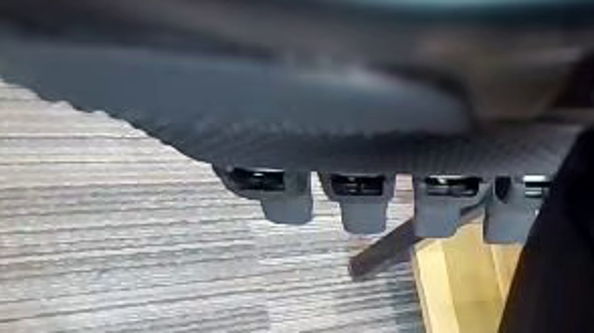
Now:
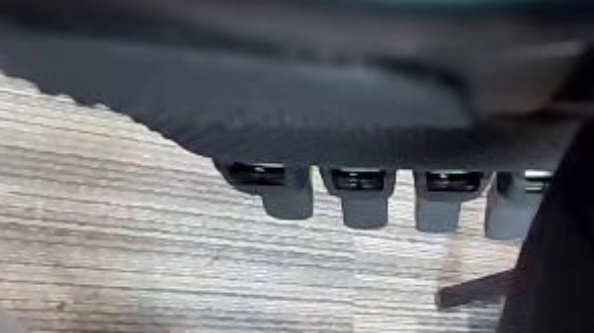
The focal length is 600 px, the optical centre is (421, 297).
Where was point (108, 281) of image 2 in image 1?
out of view
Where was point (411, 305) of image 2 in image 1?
[324, 281]
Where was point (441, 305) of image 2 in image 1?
[355, 275]
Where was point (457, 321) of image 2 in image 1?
[376, 288]
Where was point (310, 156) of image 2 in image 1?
on the gripper
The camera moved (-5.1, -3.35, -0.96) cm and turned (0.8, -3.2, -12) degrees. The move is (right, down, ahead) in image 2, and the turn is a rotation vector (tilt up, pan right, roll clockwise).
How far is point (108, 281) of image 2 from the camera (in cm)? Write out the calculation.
Same point in image 1: out of view, so can't triangulate
Depth by eye: about 52.3 cm
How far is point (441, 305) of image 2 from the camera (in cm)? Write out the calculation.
Same point in image 1: (355, 275)
Lens distortion: small
Corrected for the turn = (355, 275) rotated by (-0.8, 3.2, 12) degrees = (394, 274)
Shift in x = 394 - 441 = -47 px
Pixels from centre = 394 - 421 = -27 px
Depth = (focal length * move right - pixels from centre * move ahead) / shift = (600 * (-5.1) - (-27) * (-0.96)) / (-47) = (-3060 - 25.92) / (-47) = -3085.92 / (-47) = 65.7 cm
